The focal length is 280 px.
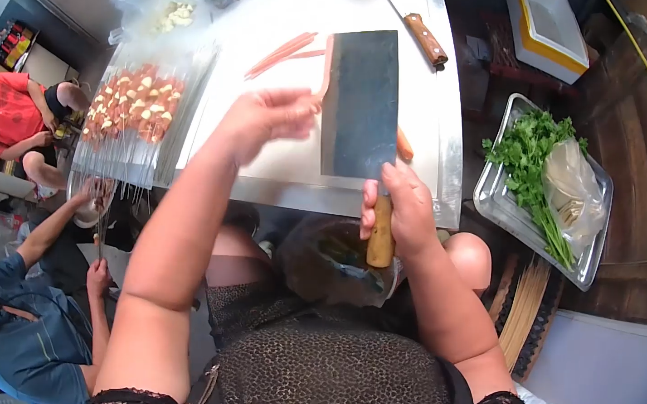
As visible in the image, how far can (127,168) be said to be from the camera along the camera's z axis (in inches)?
17.75

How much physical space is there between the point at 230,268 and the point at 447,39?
1.873 ft

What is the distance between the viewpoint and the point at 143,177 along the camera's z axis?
1.442 ft

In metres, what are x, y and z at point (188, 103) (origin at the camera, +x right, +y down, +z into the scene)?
(-0.253, -0.186, 0.458)

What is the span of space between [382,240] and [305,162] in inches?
6.47

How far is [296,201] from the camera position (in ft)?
1.387

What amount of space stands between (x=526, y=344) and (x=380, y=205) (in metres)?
0.661

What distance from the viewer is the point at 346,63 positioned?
0.318 m

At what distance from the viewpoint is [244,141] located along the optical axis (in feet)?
0.935

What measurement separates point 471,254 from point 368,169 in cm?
20.8

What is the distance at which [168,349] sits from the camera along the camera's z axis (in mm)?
224

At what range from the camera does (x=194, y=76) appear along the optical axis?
46.4 centimetres

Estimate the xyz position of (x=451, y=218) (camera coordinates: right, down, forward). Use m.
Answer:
(0.178, 0.025, 0.360)

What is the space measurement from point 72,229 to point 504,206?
1266 mm

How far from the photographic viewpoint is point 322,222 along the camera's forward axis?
666mm

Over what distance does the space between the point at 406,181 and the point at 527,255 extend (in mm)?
536

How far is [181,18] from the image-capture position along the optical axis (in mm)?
520

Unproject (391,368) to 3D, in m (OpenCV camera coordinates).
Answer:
(0.072, 0.171, 0.243)
